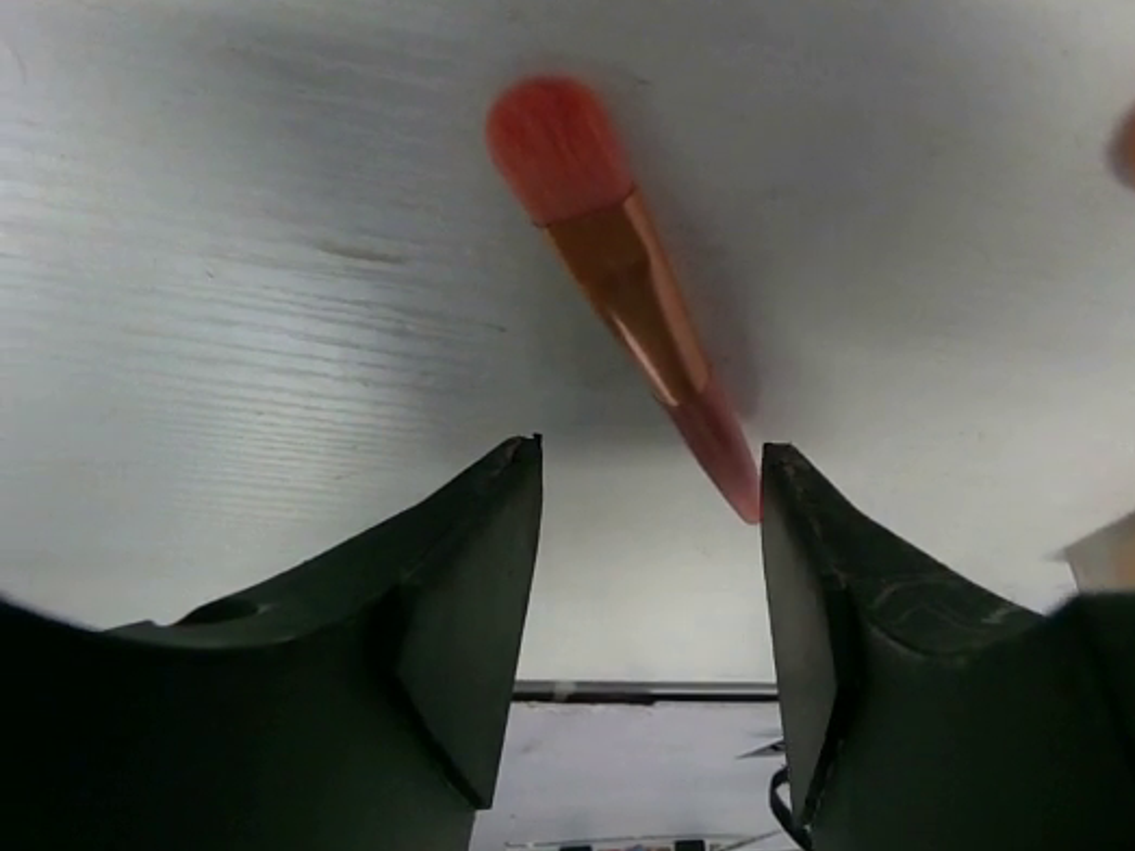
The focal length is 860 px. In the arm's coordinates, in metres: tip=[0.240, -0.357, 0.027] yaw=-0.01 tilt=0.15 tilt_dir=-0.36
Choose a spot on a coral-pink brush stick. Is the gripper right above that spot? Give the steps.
Coral-pink brush stick: at (619, 278)
Spot straight below the gripper: (640, 406)
Gap right in the image ≈ -0.001 m
Gap up in the image ≈ 0.042 m
Image right, in the arm's axes = (cos(yaw), sin(yaw)) = (cos(-0.01), sin(-0.01)) = (1.000, -0.010)
Image up, in the arm's axes = (-sin(yaw), cos(yaw)) = (0.010, 1.000)
Move = gap right · image right + gap up · image up = -0.001 · (1.000, -0.010) + 0.042 · (0.010, 1.000) = (-0.001, 0.042) m
Goal = tip + move = (0.240, -0.357) + (-0.001, 0.042) = (0.239, -0.315) m
Distance to move = √((-0.001)² + 0.042²) = 0.042 m
Lined up (within 0.02 m)? 0.042 ≥ 0.02, so no
